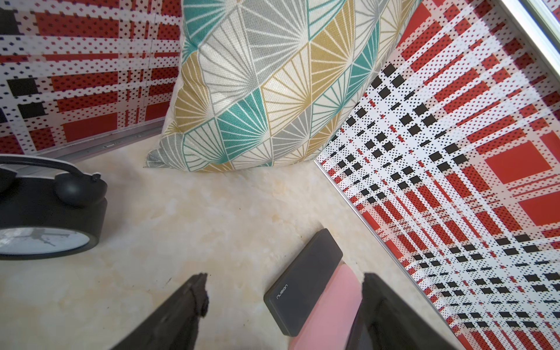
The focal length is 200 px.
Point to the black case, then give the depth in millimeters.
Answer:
[302,281], 340 millimeters

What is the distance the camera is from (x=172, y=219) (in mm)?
288

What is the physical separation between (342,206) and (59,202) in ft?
1.75

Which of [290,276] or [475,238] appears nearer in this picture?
[290,276]

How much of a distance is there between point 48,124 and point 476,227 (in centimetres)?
83.9

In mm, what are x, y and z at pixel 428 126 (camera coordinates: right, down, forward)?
(331, -99, 449)

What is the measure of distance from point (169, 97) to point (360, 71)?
13.45 inches

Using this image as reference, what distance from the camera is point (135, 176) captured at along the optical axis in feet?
0.94

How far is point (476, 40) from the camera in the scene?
0.35 m

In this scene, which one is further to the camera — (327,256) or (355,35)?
(327,256)

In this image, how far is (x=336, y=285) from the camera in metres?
0.39

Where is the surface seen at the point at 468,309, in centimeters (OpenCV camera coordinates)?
(55.9, 38.6, 59.1)

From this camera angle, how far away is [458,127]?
0.42 m

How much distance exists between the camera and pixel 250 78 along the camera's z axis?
0.754 ft

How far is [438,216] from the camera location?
0.53 m

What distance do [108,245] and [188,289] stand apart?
0.23 m

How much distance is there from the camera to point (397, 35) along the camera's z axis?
1.061 ft
